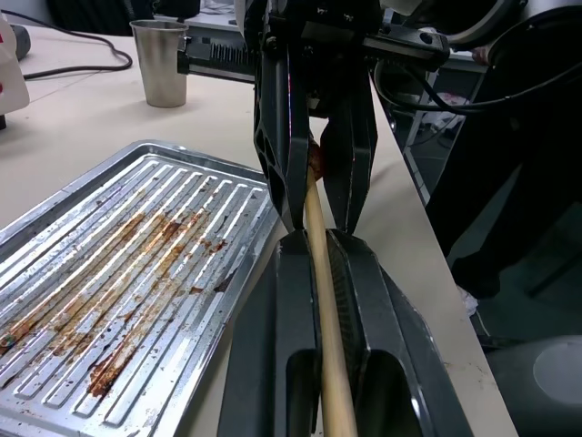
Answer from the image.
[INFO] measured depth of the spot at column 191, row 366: 155 mm
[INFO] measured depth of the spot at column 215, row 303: 185 mm
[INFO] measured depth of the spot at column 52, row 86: 455 mm
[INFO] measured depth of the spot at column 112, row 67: 537 mm
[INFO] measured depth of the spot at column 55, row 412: 135 mm
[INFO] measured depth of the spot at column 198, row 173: 291 mm
